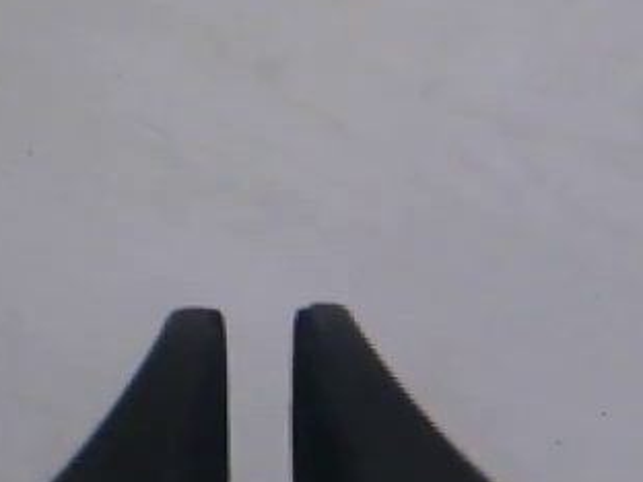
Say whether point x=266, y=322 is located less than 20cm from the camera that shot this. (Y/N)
N
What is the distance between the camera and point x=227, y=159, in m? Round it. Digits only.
0.28
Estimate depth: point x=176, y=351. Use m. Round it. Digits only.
0.10
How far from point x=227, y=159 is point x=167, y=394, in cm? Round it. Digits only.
19
